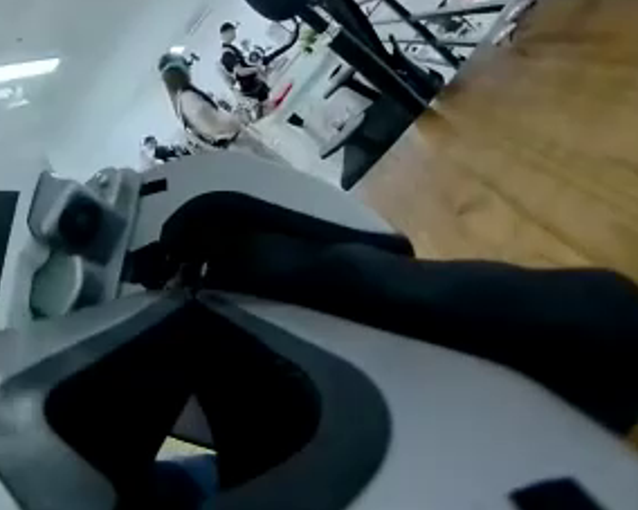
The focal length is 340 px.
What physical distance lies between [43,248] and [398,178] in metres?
0.605

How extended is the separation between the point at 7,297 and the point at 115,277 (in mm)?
41

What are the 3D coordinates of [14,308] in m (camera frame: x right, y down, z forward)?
(-0.100, 0.028, 0.091)

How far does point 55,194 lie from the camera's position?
0.319 feet

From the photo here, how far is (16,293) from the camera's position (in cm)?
9.2

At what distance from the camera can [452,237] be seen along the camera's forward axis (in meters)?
0.468

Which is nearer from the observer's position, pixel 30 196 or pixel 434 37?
pixel 30 196

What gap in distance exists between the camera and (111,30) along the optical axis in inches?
129.82

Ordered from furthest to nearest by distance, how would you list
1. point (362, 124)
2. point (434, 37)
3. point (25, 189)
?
point (434, 37)
point (362, 124)
point (25, 189)

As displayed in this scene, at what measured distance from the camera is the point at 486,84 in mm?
547

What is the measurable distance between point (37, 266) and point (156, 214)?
0.051 metres

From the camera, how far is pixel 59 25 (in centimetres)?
258.4

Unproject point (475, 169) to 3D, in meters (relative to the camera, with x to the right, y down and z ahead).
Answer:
(0.226, -0.106, 0.490)

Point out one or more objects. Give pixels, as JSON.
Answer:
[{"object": "case", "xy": [477, 313]}]

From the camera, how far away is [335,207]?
129 millimetres

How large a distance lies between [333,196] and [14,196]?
0.124 m

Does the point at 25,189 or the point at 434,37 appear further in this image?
the point at 434,37

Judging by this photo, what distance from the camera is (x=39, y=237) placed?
3.78 inches
